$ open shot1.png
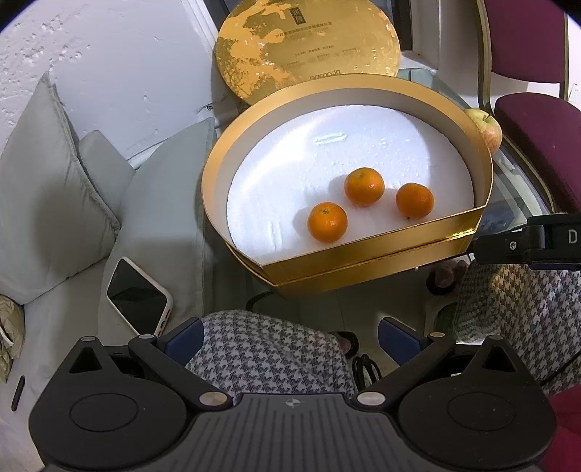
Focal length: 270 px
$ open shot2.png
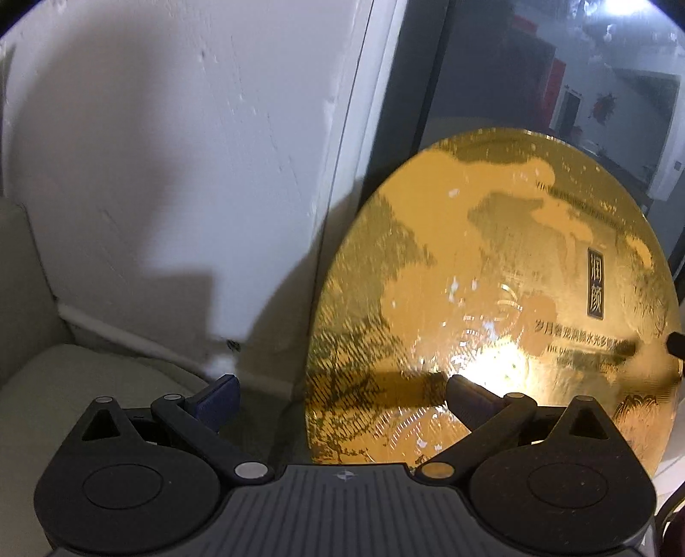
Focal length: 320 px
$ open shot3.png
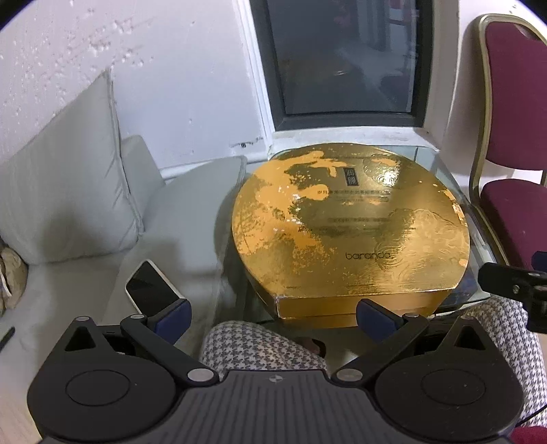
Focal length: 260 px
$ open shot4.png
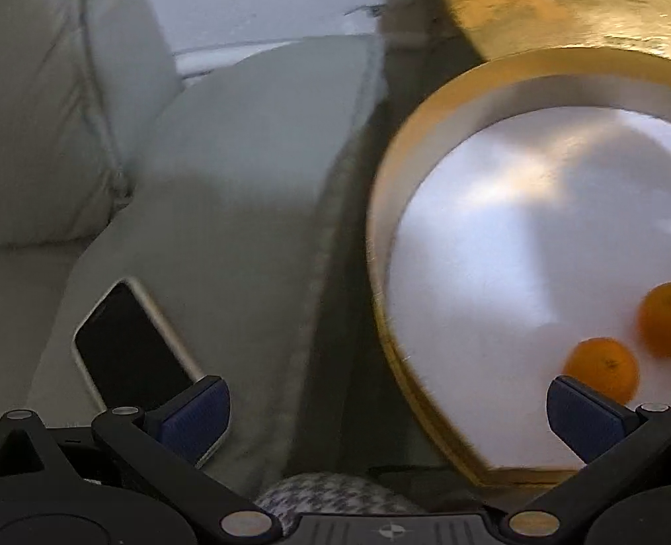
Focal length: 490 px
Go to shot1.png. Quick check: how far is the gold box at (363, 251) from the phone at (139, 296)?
About 0.317 metres.
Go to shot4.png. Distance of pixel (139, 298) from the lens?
Maybe 0.355 metres.
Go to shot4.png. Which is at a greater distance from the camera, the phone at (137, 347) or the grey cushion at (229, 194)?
The grey cushion, I'd say.
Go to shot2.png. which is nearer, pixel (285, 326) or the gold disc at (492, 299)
The gold disc at (492, 299) is nearer.
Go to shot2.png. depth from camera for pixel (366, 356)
That's 0.159 metres.
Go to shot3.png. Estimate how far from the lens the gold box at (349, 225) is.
0.328 metres or so.
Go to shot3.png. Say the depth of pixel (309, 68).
Around 0.581 metres.
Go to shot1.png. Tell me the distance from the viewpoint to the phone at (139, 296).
Around 0.349 metres.
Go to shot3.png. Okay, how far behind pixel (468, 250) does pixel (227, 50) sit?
Pixel (227, 50) is 0.162 metres farther back.
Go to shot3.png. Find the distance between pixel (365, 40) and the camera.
Somewhere near 0.495 metres.
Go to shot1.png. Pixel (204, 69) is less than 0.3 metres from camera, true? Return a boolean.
false
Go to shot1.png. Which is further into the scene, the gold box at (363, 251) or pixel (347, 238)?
Pixel (347, 238) is deeper.
